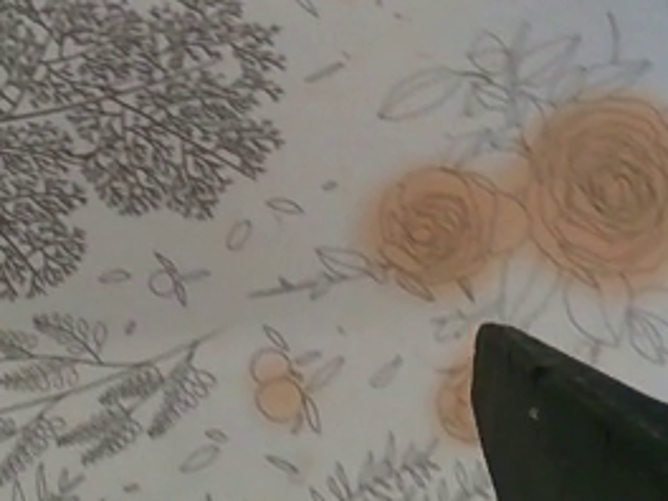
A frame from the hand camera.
Checking: how far is pixel <130, 451> from my camera right now in inches? No need to be exact. Answer: 9 inches
how far away is pixel <153, 29> from the camera in this shot
[inches] No need to be exact. Answer: 9 inches
Looking at this photo, what's the depth of pixel <355, 46> in inches? No need to be exact. Answer: 9 inches
depth from camera for pixel <365, 277>
[inches] No need to be exact. Answer: 9 inches
Tell me the distance between pixel <365, 277> and pixel <153, 29>. [inches] No need to be exact. Answer: 3 inches
please estimate depth for pixel <350, 231>
[inches] No need to be exact. Answer: 9 inches
Along the viewing direction, how far away is pixel <34, 107> in inches? No need to be exact. Answer: 9 inches
How much distance lies between pixel <542, 49> and pixel <130, 451>, point to point in inches? No need to be exact. Answer: 5 inches
